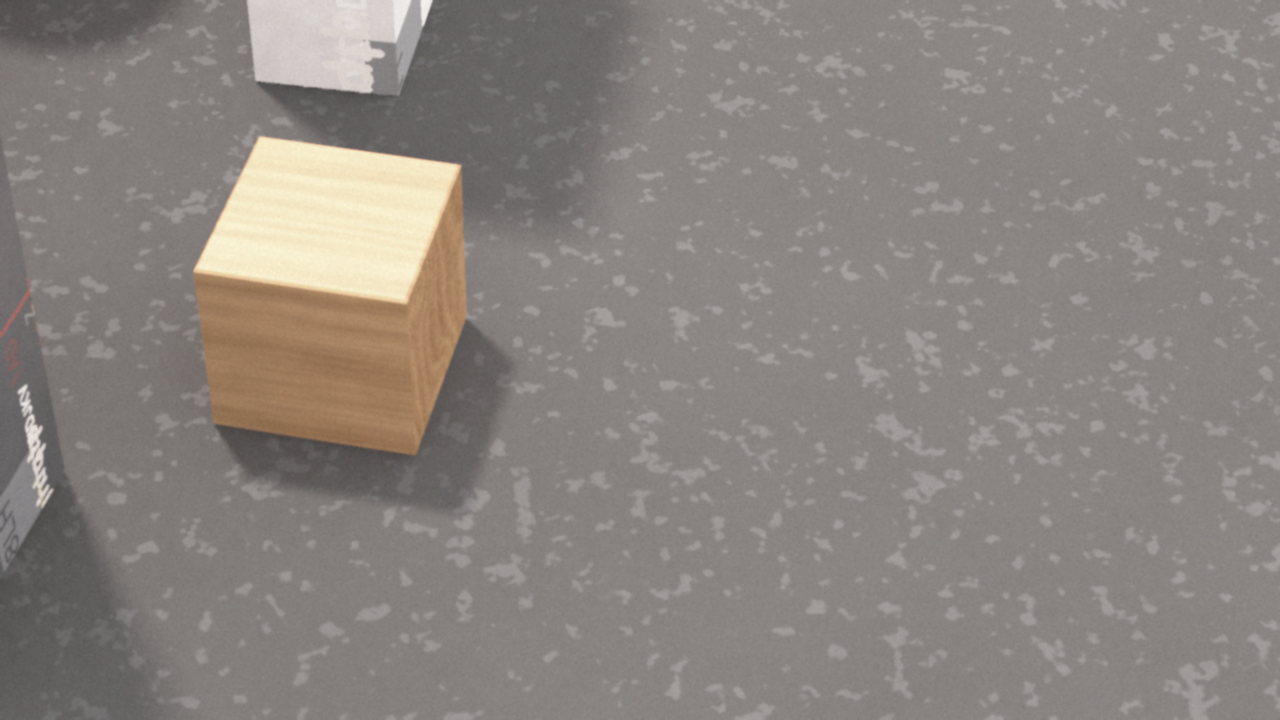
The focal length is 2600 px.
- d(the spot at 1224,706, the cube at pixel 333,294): 20 centimetres
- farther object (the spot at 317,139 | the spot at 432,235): The spot at 317,139
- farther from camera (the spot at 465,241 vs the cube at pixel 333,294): The spot at 465,241
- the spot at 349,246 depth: 54 centimetres
